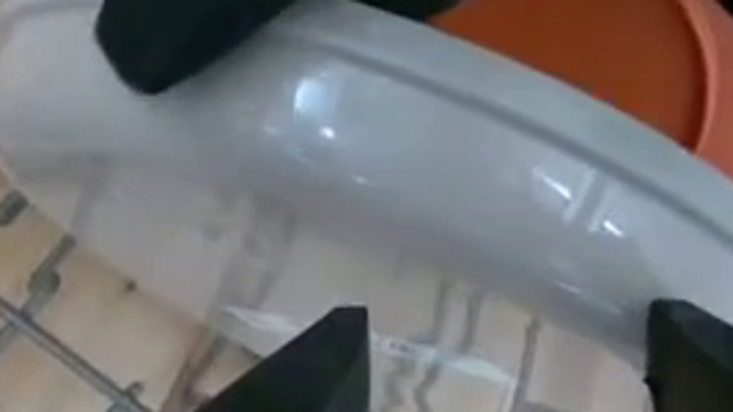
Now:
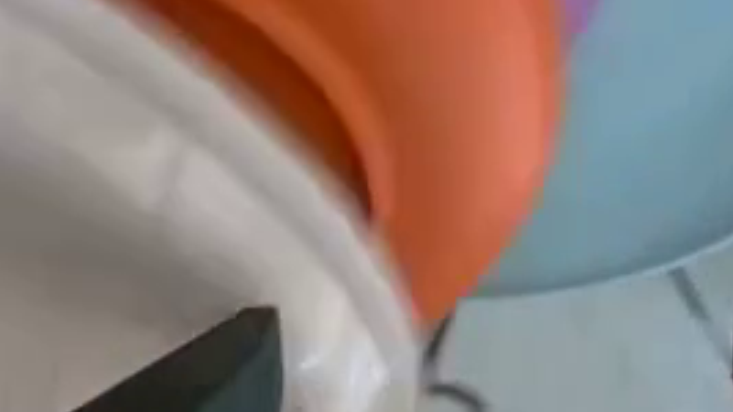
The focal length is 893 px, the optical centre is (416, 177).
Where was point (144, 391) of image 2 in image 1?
on the gripper
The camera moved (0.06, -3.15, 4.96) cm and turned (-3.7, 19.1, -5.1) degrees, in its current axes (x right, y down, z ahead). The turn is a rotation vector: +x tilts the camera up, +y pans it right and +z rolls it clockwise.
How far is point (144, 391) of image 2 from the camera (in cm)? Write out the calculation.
In image 1: it moves with the camera, so can't triangulate
Depth by eye ≈ 7.9 cm
